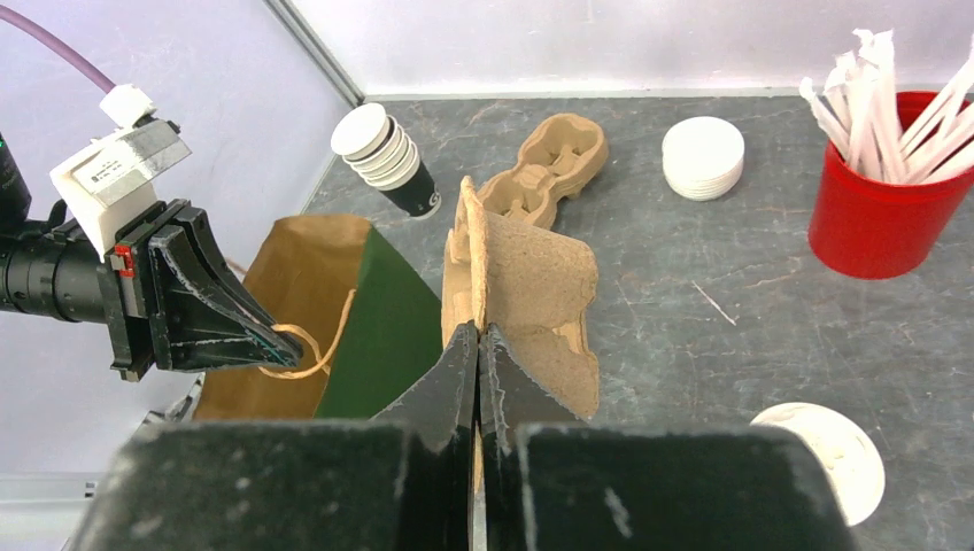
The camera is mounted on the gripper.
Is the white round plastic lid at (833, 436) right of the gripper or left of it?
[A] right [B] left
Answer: A
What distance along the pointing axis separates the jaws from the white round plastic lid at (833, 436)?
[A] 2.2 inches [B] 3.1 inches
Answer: A
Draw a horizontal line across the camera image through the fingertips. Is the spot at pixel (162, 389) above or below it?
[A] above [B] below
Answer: B
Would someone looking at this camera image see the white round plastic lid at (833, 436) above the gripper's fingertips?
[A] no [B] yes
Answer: A
